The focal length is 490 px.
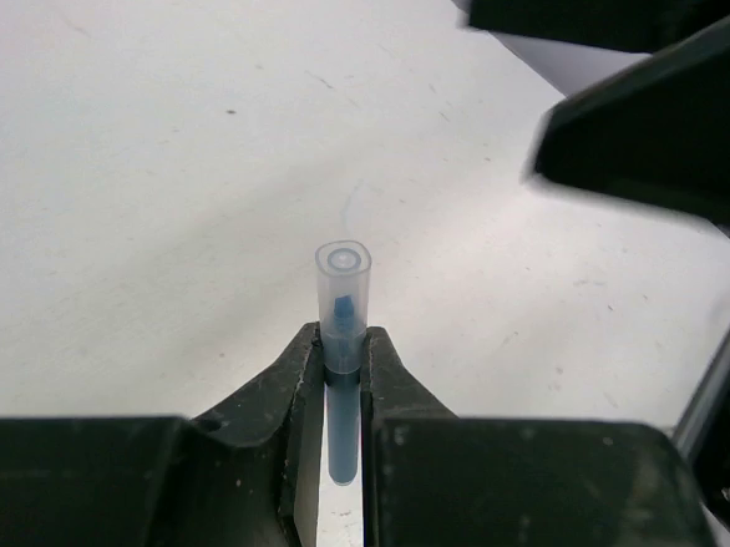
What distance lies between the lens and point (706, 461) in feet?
1.33

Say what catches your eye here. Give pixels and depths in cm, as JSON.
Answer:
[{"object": "pen", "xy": [343, 342], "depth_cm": 12.4}]

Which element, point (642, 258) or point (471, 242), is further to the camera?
point (642, 258)

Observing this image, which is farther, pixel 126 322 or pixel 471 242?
pixel 471 242

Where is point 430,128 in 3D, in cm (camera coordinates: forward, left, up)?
(52.4, -7.0, 15.4)

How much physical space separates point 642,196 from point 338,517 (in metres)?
0.29

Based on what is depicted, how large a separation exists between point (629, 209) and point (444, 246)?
0.828ft

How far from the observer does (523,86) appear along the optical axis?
0.61 meters

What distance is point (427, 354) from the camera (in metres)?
0.39

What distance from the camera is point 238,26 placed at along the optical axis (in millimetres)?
519

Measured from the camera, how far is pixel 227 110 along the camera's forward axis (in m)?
0.46

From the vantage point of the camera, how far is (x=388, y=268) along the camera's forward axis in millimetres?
421

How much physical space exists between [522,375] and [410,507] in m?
0.40

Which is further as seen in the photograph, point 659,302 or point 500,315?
point 659,302

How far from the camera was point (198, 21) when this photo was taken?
0.51 m

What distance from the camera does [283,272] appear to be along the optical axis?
15.40 inches

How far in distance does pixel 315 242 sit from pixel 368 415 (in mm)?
337

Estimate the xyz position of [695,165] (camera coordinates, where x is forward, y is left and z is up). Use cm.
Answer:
(8.2, -5.6, 1.8)
